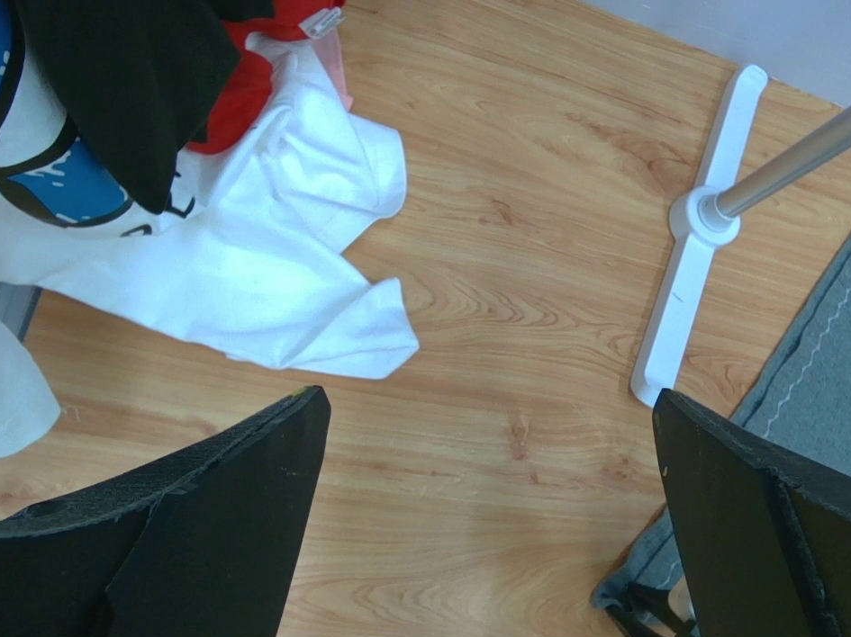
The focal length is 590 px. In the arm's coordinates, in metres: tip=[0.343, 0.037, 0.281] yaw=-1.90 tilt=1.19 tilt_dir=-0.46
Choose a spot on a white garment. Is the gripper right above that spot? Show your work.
White garment: pixel (273, 270)
Spot straight below the gripper: (367, 464)
Offset right in the picture ≈ -0.073 m
Offset up in the picture ≈ 0.120 m
Picture right, in the arm's axes = (cos(yaw), sin(yaw)) = (cos(-1.90), sin(-1.90)) = (-0.323, -0.946)
Picture up, in the arm's axes = (-sin(yaw), cos(yaw)) = (0.946, -0.323)
Move = offset right × picture right + offset up × picture up = -0.073 × (-0.323, -0.946) + 0.120 × (0.946, -0.323) = (0.137, 0.030) m
New position = tip + move = (0.343, 0.037) + (0.137, 0.030) = (0.480, 0.067) m
Distance to move = √(0.137² + 0.030²) = 0.140 m
Lined up (within 0.02 m)? 0.140 ≥ 0.02, so no
